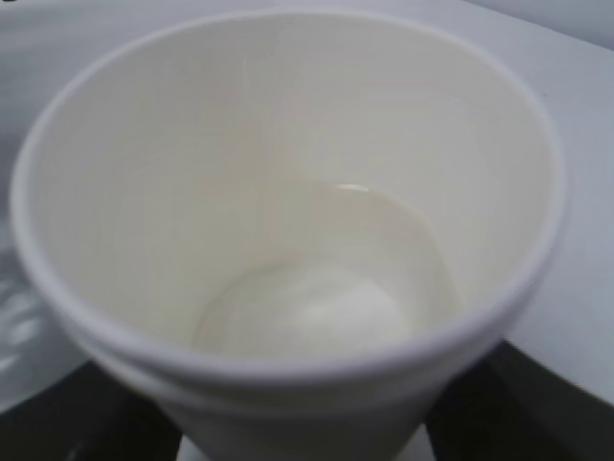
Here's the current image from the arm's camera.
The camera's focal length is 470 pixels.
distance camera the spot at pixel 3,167 232 millimeters.
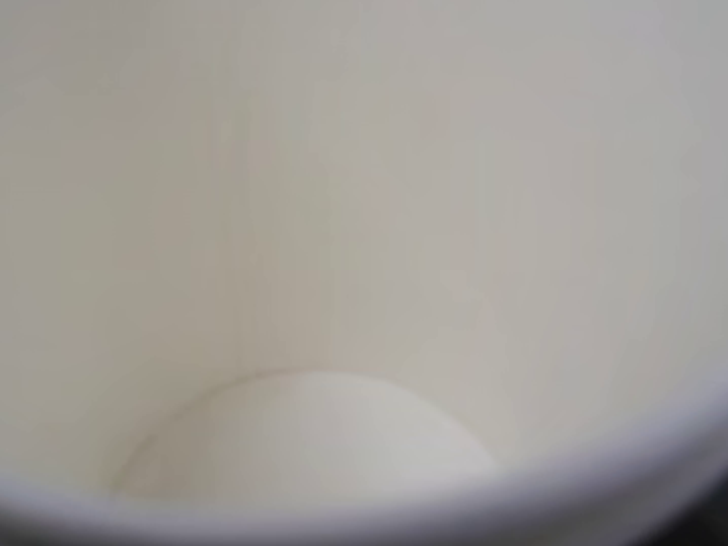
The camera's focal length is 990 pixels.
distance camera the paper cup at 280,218 133 millimeters.
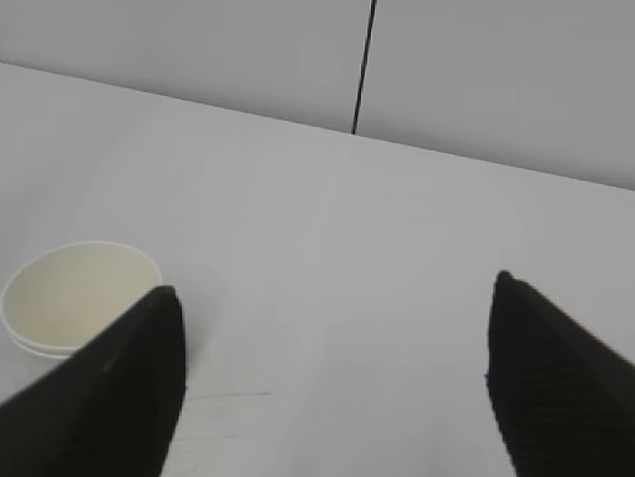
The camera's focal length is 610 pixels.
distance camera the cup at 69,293 331 millimeters.
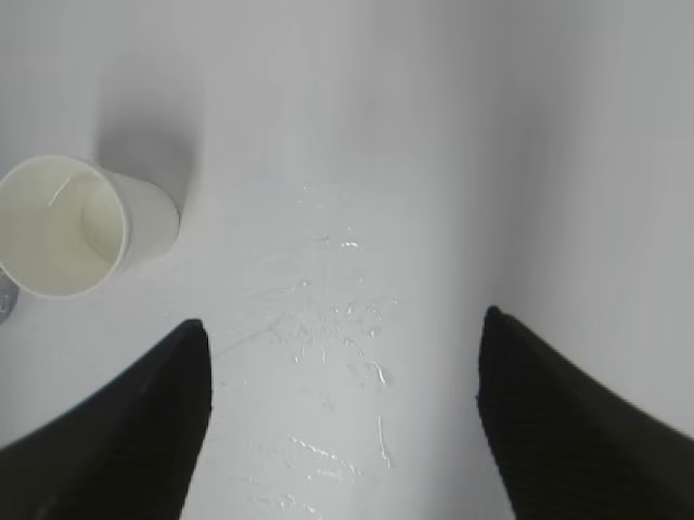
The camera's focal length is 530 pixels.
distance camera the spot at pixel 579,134 336 millimeters.
